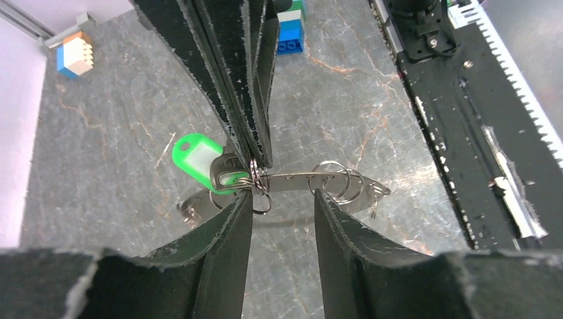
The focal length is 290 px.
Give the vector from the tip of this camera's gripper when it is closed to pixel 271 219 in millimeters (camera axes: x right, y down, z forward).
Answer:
(-17, 63, 246)

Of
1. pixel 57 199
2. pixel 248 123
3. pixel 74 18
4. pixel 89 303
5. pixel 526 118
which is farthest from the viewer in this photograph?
pixel 74 18

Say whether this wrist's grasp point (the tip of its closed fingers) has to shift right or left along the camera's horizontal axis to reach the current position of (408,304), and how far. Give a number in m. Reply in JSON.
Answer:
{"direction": "right", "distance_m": 0.020}

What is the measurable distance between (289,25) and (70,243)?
1.676 feet

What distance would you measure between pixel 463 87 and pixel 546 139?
0.359ft

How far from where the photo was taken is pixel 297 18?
45.2 centimetres

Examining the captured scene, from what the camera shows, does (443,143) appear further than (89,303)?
Yes

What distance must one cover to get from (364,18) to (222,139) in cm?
29.7

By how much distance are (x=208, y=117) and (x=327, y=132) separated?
8.02 inches

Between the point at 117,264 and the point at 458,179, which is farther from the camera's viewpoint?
the point at 458,179

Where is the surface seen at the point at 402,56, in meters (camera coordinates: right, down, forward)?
(0.169, -0.151, 0.416)

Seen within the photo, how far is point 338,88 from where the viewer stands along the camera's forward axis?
430 mm

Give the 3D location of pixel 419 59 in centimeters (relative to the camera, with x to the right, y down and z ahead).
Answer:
(18.9, -14.2, 40.2)

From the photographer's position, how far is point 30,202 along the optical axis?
21.04 inches

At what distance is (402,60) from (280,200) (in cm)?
26.6

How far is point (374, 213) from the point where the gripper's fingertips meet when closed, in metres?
0.242

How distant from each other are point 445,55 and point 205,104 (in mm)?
373

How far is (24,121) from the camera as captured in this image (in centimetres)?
60.0

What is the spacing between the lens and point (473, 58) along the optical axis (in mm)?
383

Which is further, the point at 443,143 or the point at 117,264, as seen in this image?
the point at 443,143

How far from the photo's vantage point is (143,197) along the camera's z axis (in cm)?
46.6

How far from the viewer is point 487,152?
0.345 meters

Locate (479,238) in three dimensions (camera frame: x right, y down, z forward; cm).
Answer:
(21.9, 8.9, 32.2)

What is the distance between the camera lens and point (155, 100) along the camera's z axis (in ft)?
1.726

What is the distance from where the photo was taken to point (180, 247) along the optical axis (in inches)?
3.16

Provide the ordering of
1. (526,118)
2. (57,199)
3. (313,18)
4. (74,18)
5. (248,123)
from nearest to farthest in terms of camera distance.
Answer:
1. (248,123)
2. (526,118)
3. (313,18)
4. (57,199)
5. (74,18)

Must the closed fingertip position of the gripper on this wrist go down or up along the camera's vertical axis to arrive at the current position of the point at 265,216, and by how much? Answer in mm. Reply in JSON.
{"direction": "down", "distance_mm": 60}
